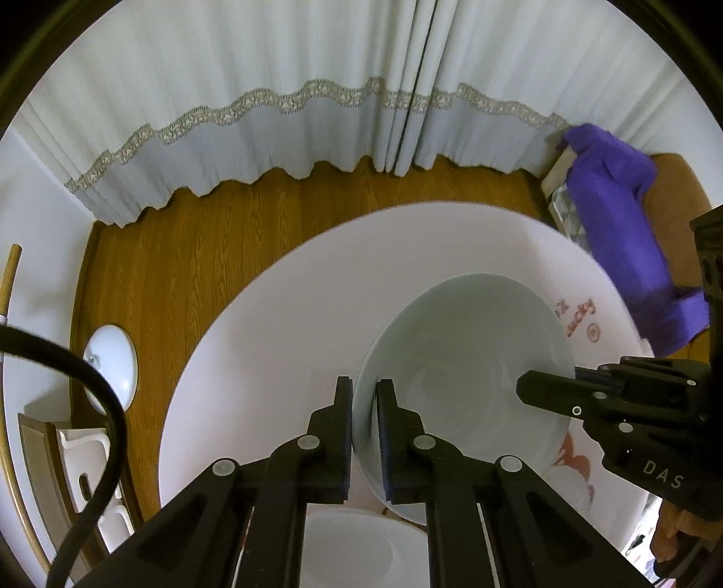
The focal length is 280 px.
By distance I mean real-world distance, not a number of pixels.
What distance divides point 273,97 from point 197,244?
0.70 m

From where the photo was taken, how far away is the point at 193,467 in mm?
182

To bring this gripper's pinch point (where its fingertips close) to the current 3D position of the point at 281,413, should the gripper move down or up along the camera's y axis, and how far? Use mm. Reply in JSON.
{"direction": "down", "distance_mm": 42}

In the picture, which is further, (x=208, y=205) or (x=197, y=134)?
(x=208, y=205)

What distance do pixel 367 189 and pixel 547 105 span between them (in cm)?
87.0

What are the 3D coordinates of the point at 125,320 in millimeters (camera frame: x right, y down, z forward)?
(-1026, 30, 959)

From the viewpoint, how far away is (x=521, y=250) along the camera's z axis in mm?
269

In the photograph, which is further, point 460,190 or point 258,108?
point 460,190

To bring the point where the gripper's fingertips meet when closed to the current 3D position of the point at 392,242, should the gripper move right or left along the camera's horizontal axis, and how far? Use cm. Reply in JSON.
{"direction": "right", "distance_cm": 3.4}

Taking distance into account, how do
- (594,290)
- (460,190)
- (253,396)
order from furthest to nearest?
(460,190)
(594,290)
(253,396)

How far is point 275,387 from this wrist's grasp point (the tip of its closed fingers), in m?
0.11

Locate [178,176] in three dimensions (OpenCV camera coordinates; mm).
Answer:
(-755, -580, 928)

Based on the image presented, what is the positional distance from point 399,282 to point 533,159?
1.39 metres

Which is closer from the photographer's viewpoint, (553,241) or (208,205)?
(553,241)

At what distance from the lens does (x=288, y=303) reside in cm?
23.2

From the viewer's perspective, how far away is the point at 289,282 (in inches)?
9.35

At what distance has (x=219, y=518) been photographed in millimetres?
52

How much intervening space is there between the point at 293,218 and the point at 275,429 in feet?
3.45

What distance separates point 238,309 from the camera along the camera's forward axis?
22.5 centimetres

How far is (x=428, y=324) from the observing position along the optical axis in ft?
0.46

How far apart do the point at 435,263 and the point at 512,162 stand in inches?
47.53

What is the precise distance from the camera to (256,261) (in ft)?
3.48

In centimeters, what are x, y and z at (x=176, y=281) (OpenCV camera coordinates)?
(-76.6, -14.0, 102.9)

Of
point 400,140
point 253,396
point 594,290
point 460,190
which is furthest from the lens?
point 460,190

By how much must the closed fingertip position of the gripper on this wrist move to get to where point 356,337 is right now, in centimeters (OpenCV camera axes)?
(0.0, -1.6, 9.9)

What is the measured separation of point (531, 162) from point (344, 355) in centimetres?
146.2

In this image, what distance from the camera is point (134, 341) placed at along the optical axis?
0.94 meters
